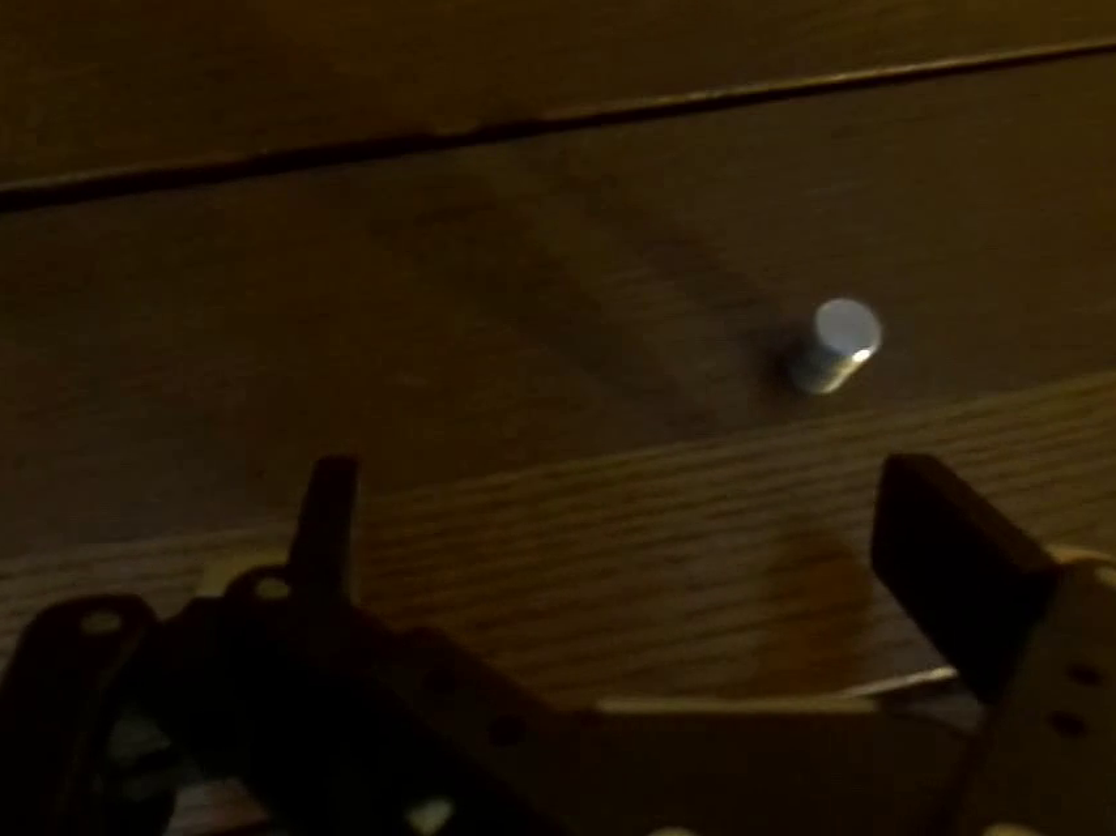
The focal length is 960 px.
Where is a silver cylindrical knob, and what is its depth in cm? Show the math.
Pixel: (843, 341)
Edge pixels: (793, 383), (868, 308)
Span in the image = √((868 - 793)² + (383 - 308)²) = 106 px
Physical span ≈ 1.9 cm
Distance from the camera = focal length · physical span / span in the image = 960 · 1.9 / 106 = 17.2 cm
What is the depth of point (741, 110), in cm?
20.3
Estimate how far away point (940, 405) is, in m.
0.177
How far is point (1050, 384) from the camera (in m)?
0.179
